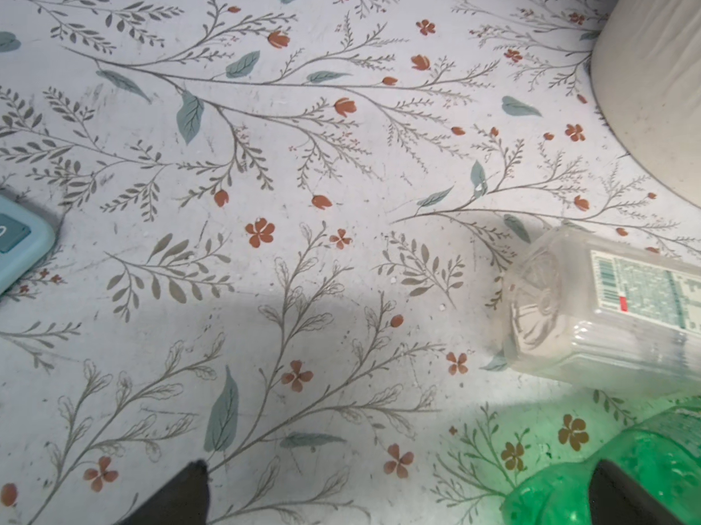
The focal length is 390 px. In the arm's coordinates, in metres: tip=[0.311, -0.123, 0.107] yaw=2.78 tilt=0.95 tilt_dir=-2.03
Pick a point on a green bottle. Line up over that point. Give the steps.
Green bottle: pixel (680, 491)
Spot straight below the gripper: (365, 483)
Gap right in the image ≈ 0.110 m
Gap up in the image ≈ -0.003 m
Image right, in the arm's axes = (cos(yaw), sin(yaw)) = (cos(2.78), sin(2.78)) = (-0.935, 0.354)
Image up, in the arm's axes = (-sin(yaw), cos(yaw)) = (-0.354, -0.935)
Move = gap right × image right + gap up × image up = 0.110 × (-0.935, 0.354) + (-0.003) × (-0.354, -0.935) = (-0.102, 0.042) m
Goal = tip + move = (0.311, -0.123) + (-0.102, 0.042) = (0.209, -0.081) m
Distance to move = √((-0.102)² + 0.042²) = 0.110 m
Lined up to begin with (within 0.02 m)? 0.110 ≥ 0.02, so no
